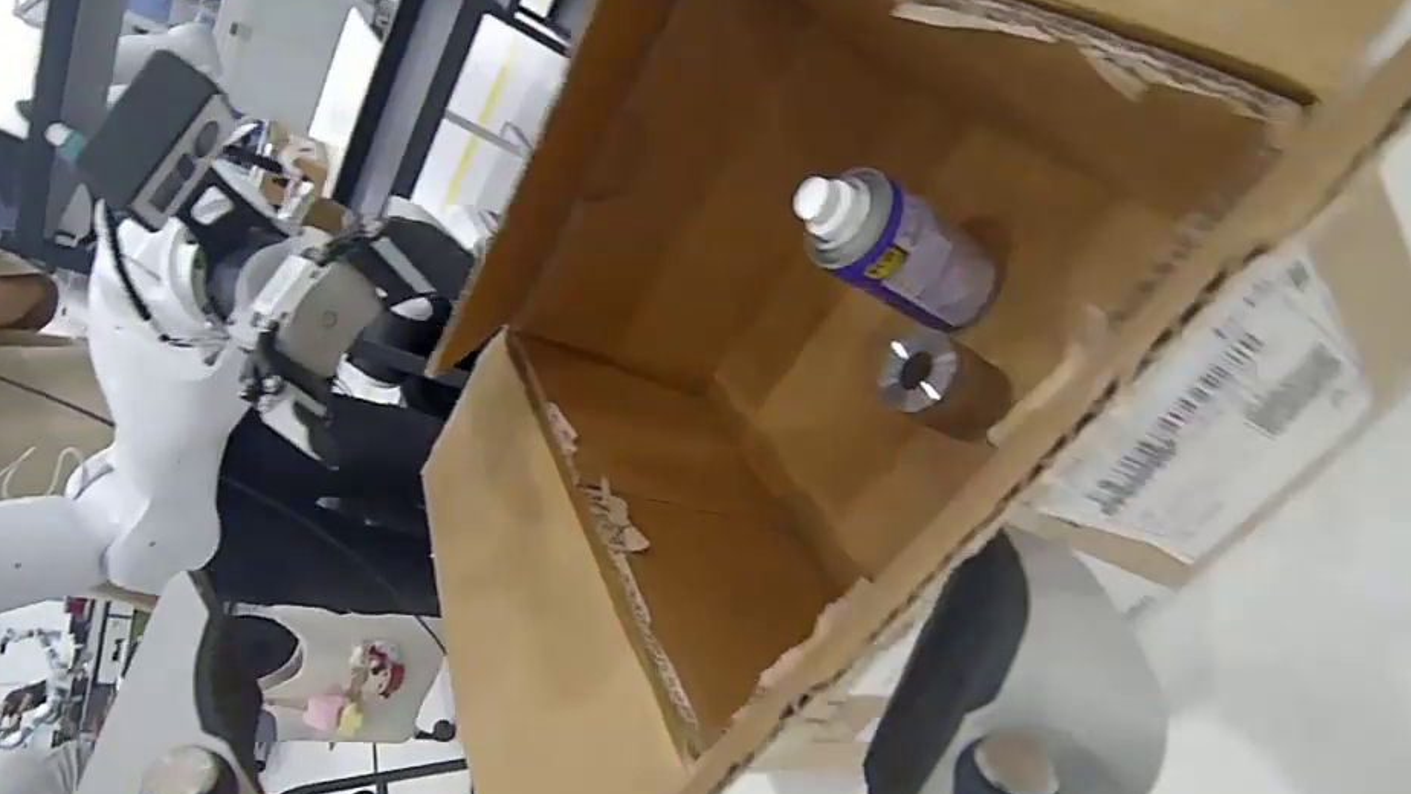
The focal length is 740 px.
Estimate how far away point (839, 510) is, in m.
0.414
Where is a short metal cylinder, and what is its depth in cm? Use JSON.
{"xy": [921, 374], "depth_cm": 32.4}
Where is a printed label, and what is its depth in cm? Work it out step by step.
Position in the image: (1243, 396)
Opposite edges: (1111, 533), (1338, 312)
Span in the image = √((1338 - 1111)² + (533 - 312)²) = 317 px
Real span ≈ 8.3 cm
Depth = focal length × real span / span in the image = 740 × 8.3 / 317 = 19.4 cm
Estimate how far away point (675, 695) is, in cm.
27.4
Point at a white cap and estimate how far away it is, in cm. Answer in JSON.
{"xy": [822, 202], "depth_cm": 30.6}
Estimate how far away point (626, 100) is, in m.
0.381
